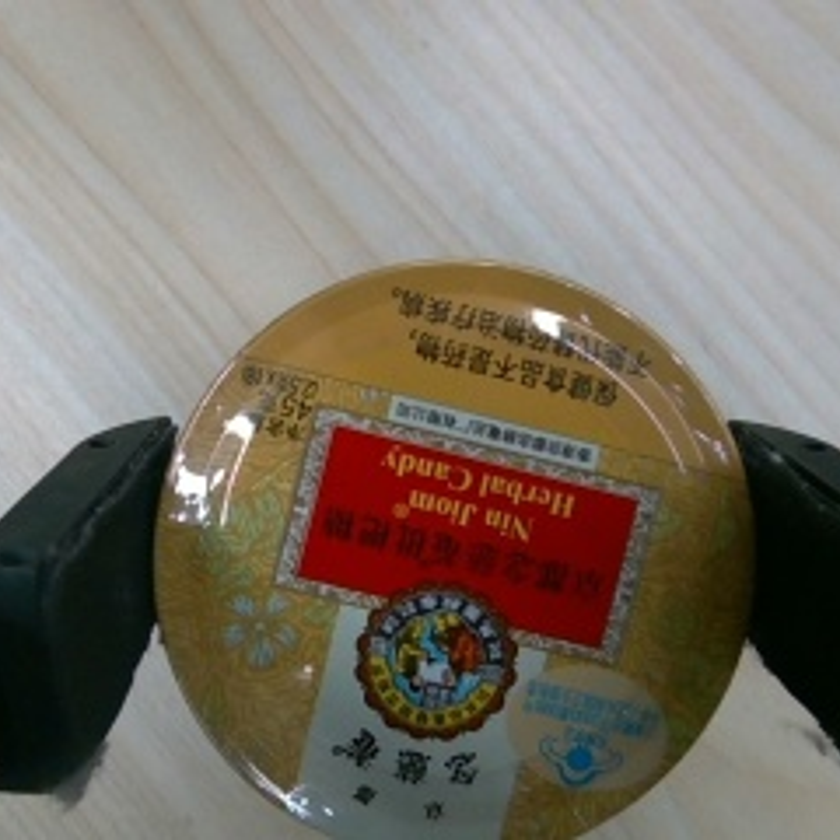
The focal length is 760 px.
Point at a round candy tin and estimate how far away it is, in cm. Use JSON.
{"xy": [456, 533], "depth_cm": 7.6}
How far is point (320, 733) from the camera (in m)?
0.077
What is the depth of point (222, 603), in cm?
7.6
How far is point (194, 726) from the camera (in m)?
0.140
